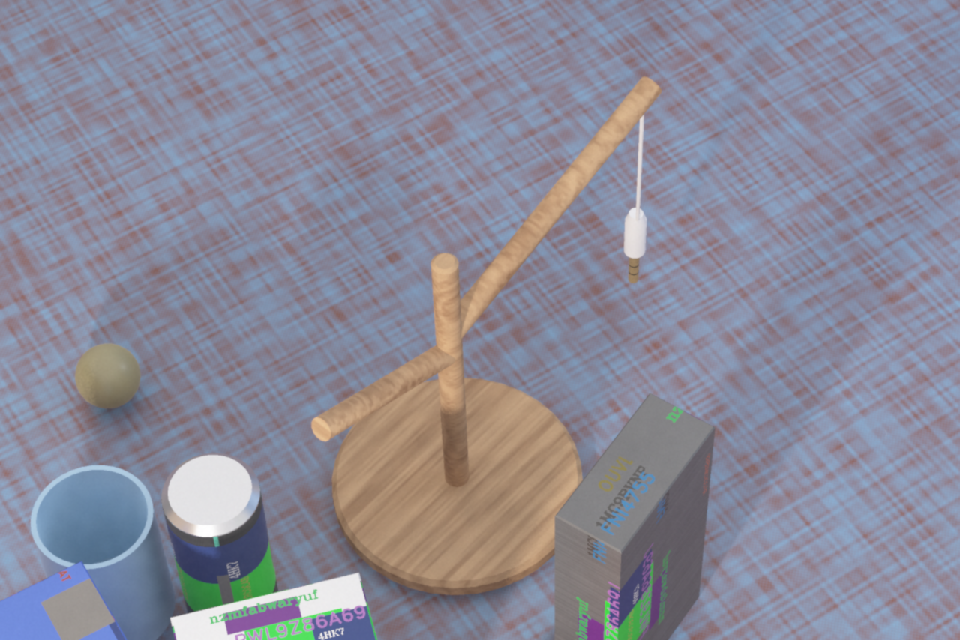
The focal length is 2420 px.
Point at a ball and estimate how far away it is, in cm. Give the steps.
Position in the image: (107, 375)
Opposite edges: (75, 376), (140, 376)
Size in pixels = 140 - 75 = 65 px
Real size ~ 3.9 cm
Distance from the camera = focal length * real size / size in pixels = 2420 * 3.9 / 65 = 145.2 cm
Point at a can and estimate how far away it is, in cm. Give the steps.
Position in the image: (218, 531)
Opposite edges: (170, 539), (265, 517)
Size in pixels = sqrt((265 - 170)**2 + (539 - 517)**2) = 98 px
Real size ~ 5.2 cm
Distance from the camera = focal length * real size / size in pixels = 2420 * 5.2 / 98 = 128.4 cm
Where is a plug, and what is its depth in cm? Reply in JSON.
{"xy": [634, 242], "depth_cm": 145.9}
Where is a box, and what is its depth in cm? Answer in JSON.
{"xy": [635, 530], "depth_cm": 122.7}
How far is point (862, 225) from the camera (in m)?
1.567
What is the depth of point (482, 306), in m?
1.327
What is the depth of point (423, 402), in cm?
147.4
